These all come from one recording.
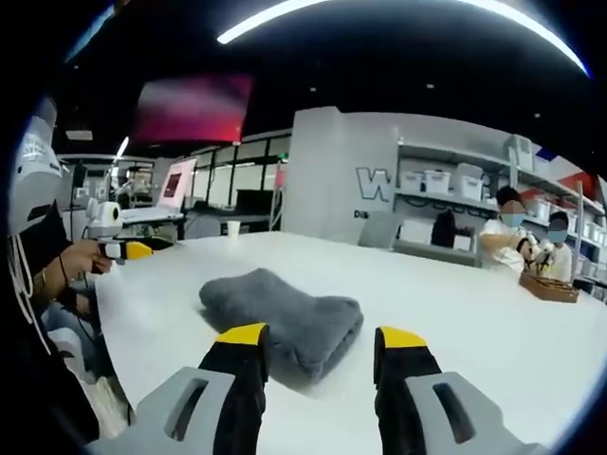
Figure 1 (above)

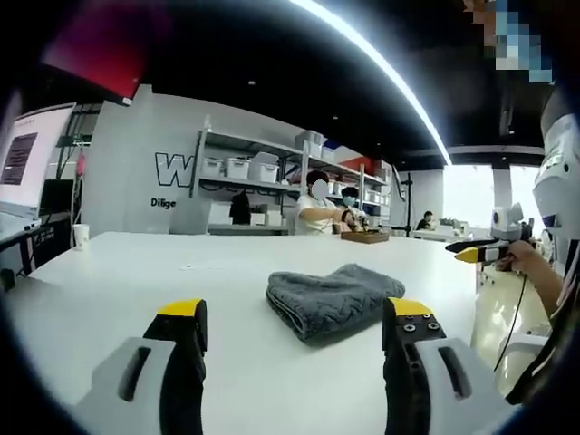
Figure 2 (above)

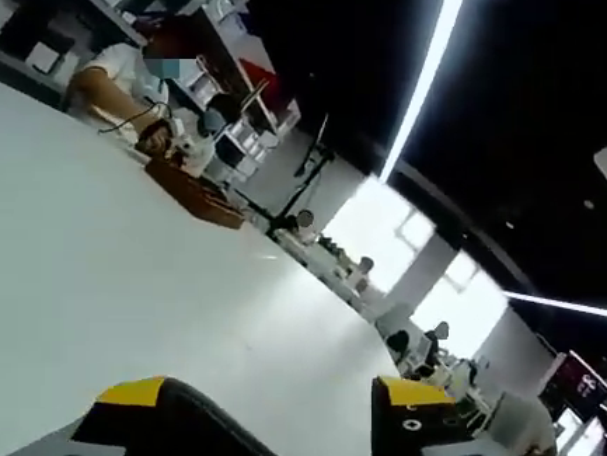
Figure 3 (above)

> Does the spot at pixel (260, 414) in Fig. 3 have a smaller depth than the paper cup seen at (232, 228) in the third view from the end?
yes
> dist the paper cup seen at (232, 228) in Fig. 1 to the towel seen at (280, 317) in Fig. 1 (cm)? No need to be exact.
83
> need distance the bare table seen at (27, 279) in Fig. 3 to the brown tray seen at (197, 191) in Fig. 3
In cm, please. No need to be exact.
64
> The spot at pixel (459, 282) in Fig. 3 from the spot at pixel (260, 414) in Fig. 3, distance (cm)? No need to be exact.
620
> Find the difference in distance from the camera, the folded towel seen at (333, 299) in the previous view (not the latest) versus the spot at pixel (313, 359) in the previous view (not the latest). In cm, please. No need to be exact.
7
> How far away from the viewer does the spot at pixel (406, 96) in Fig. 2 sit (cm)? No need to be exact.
186
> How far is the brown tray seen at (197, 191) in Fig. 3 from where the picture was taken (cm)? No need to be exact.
76
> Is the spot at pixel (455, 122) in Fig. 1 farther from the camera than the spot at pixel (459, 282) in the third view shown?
no
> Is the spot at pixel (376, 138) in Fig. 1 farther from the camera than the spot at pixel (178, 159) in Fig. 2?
yes
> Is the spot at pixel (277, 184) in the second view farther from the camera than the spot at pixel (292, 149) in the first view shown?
no
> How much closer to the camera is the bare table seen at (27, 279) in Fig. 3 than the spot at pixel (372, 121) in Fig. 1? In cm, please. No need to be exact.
244
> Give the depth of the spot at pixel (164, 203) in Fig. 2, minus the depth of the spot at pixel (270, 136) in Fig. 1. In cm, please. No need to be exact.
-159
